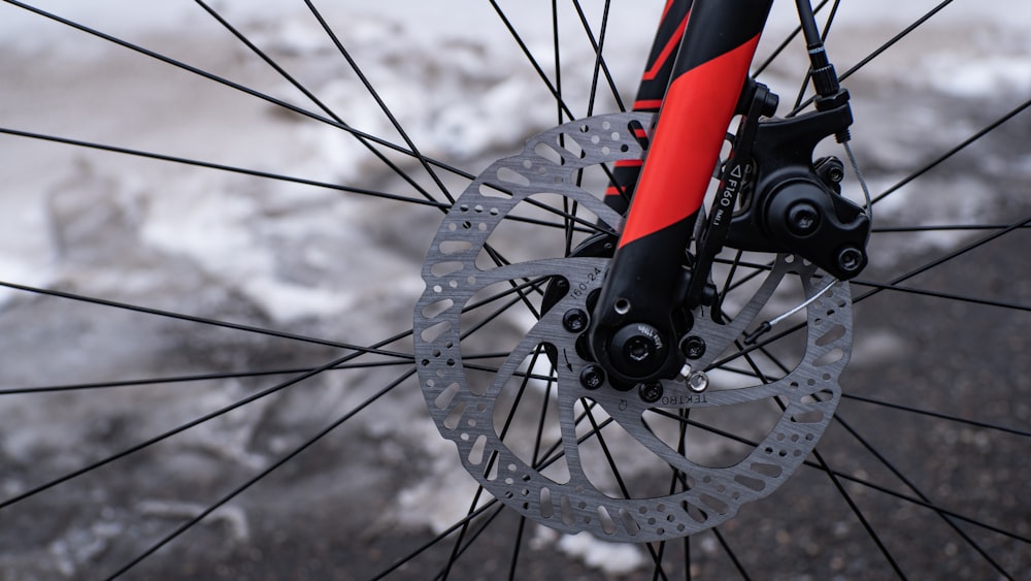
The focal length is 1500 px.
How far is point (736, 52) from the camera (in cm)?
52.8
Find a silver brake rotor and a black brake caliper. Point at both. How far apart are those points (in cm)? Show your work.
Silver brake rotor: at (566, 364), depth ~ 55.6 cm
Black brake caliper: at (801, 197), depth ~ 53.8 cm
Difference in the image plane ~ 10.4 cm
Depth difference = 55.6 - 53.8 = 1.8 cm
Total distance = sqrt(difference in the image plane**2 + depth difference**2) = sqrt(10.4**2 + 1.8**2) = 10.6 cm
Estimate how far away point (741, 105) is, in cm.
53.9
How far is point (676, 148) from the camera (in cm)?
53.5
